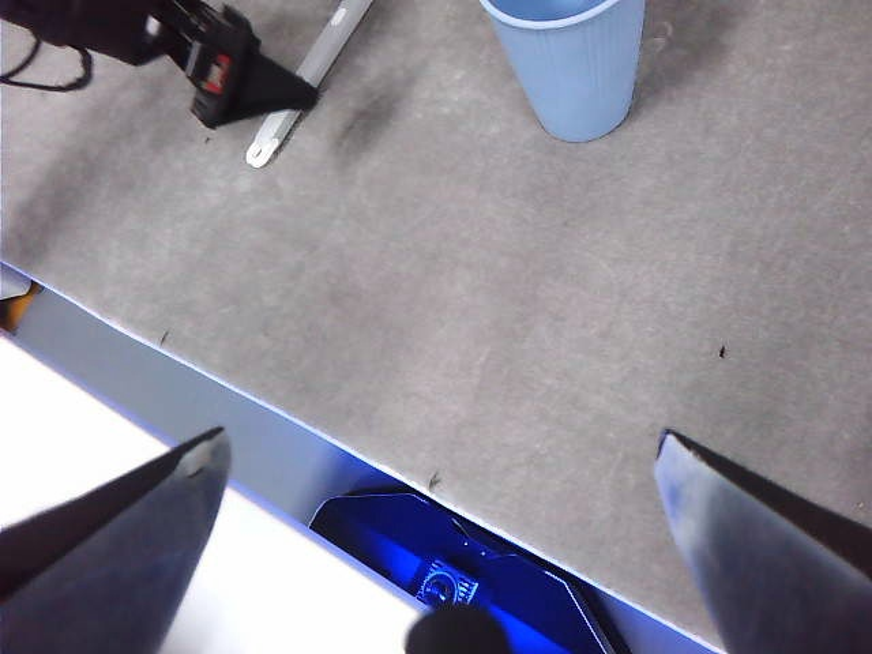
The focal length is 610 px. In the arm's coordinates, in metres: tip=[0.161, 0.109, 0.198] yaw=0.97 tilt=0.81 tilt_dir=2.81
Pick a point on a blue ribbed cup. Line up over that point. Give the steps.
Blue ribbed cup: at (570, 48)
Spot straight below the gripper: (550, 525)
Error right in the image ≈ 0.034 m
Error up in the image ≈ 0.199 m
Image right, in the arm's axes = (cos(yaw), sin(yaw)) = (cos(0.97), sin(0.97)) = (0.565, 0.825)
Image up, in the arm's axes = (-sin(yaw), cos(yaw)) = (-0.825, 0.565)
Move = error right × image right + error up × image up = 0.034 × (0.565, 0.825) + 0.199 × (-0.825, 0.565) = (-0.145, 0.140) m
Goal = tip + move = (0.161, 0.109) + (-0.145, 0.140) = (0.016, 0.249) m
Length of the move = √((-0.145)² + 0.140²) = 0.202 m
Already lined up (within 0.02 m)? 0.202 ≥ 0.02, so no
